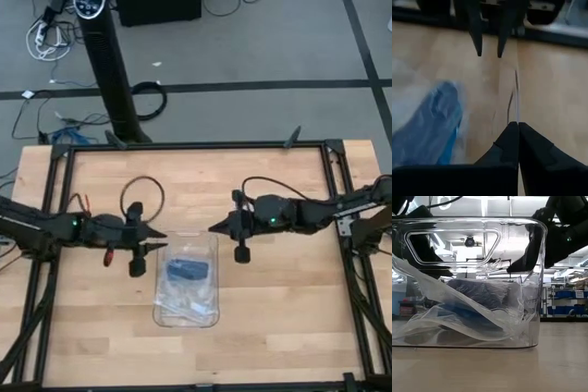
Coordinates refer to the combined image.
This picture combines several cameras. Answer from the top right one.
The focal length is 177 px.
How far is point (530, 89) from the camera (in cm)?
37.2
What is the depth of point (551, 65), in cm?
45.5
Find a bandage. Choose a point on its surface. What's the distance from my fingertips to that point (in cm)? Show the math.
Where the fingertips would meet: pixel (518, 129), depth ≈ 10.9 cm
Bandage: pixel (425, 130), depth ≈ 18.0 cm
Forward = object depth - fingertip depth = 18.0 - 10.9 = 7.1 cm
Right of the fingertips ≈ -8.7 cm
Down from the fingertips ≈ 1.4 cm
Distance = √(forward² + right² + down²) = √(7.1² + (-8.7)² + 1.4²) = 11.3 cm
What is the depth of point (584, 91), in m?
0.395
